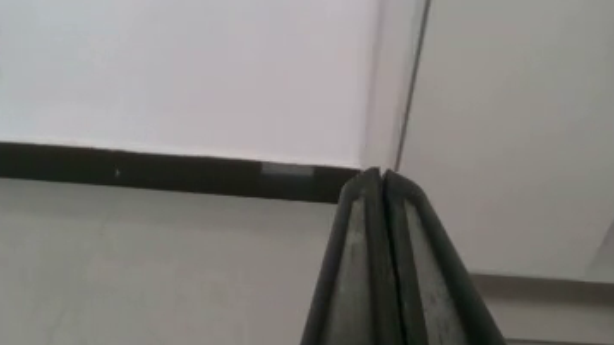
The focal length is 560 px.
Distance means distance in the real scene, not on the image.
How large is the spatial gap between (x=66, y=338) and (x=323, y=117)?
0.433 m

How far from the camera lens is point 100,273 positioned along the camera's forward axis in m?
0.736

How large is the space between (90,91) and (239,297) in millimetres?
346

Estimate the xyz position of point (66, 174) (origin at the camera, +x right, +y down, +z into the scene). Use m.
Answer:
(-0.358, 0.004, 0.842)

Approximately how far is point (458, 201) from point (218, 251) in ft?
1.195

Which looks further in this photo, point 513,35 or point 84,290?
point 84,290

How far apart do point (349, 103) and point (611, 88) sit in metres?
0.366

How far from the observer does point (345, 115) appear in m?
0.785

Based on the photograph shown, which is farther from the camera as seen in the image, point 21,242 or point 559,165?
point 21,242

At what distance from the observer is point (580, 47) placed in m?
0.450

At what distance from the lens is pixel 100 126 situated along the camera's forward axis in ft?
2.652

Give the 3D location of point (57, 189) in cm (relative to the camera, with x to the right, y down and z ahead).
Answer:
(-37.2, 2.7, 84.2)

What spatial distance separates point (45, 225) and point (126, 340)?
231 millimetres

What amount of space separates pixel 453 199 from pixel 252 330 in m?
0.307

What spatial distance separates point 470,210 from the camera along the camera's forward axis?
558 mm

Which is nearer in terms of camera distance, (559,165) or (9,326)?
(559,165)

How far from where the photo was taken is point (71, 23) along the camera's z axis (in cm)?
72.6

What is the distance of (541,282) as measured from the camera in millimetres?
744

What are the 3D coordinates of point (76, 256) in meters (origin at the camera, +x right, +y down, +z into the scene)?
(-0.311, 0.114, 0.755)

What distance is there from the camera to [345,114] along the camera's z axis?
783 mm

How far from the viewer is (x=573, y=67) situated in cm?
46.0
